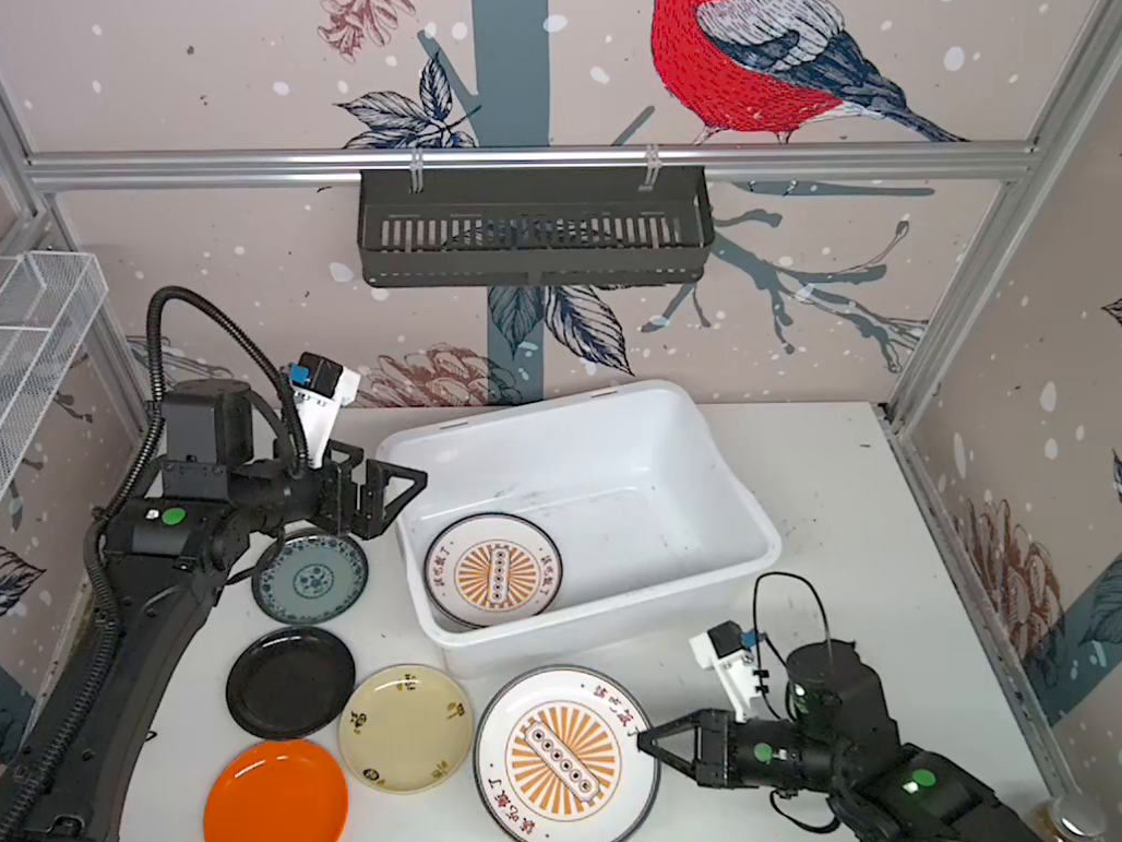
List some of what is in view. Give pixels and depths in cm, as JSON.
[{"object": "white plate orange sunburst", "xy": [475, 607], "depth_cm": 100.3}, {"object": "black corrugated cable conduit", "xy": [45, 789], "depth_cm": 42.1}, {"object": "black plate", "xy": [281, 684], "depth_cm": 92.8}, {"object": "black hanging wire basket", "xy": [648, 226], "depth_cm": 95.4}, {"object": "small glass jar", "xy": [1076, 818], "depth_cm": 73.6}]
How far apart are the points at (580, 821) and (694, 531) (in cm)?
46.2
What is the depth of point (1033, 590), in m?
0.98
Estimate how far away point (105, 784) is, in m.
0.50
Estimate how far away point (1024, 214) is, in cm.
98.2
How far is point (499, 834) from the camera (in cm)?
73.0
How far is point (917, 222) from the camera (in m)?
1.03
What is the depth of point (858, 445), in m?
1.20
